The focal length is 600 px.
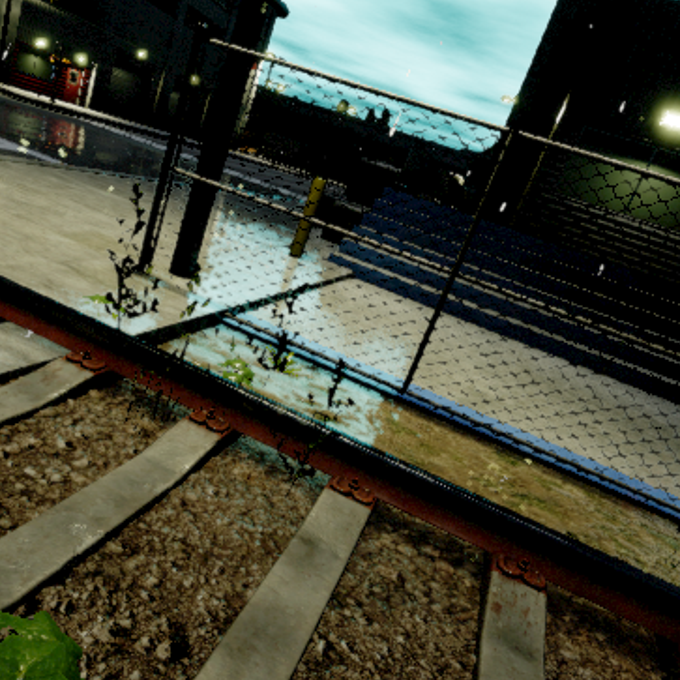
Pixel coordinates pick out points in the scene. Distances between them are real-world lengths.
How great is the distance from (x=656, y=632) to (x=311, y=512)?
1.49 m

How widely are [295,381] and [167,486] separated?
2.16 meters

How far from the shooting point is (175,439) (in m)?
2.67

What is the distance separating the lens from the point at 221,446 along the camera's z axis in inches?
112

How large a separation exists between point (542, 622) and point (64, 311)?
2.70 metres

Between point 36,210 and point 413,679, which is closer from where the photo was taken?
point 413,679

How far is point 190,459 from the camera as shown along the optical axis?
2.58 metres

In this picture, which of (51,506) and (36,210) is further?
(36,210)

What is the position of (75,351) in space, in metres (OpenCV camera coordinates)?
(-1.43, 0.06, 3.09)

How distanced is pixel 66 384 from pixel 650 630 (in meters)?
2.78

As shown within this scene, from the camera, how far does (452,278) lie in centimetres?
465

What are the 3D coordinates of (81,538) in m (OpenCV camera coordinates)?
(-0.87, 0.67, 1.89)

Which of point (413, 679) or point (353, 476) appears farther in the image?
point (353, 476)

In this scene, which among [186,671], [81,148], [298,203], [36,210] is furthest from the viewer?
[298,203]

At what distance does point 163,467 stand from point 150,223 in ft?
10.6

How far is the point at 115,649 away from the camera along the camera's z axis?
1.62m

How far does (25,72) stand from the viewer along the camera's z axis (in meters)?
33.7

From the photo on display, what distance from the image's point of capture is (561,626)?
257cm

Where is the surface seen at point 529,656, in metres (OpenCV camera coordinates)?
(0.67, 1.15, 2.21)

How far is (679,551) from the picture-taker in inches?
160

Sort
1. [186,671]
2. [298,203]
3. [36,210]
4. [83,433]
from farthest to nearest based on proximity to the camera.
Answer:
[298,203]
[36,210]
[83,433]
[186,671]

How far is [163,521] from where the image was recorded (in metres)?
2.22

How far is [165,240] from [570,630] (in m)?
5.87
